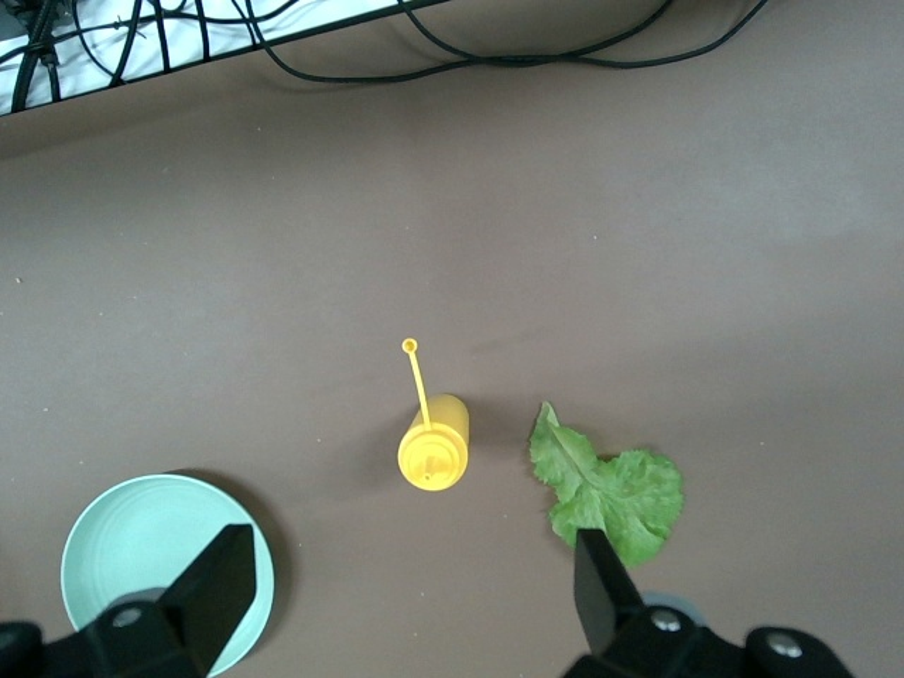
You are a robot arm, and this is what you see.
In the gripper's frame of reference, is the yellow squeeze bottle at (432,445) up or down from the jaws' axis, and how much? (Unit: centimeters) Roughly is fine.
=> Go 3 cm down.
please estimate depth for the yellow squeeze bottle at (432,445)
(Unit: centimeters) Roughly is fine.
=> Roughly 36 cm from the viewpoint.
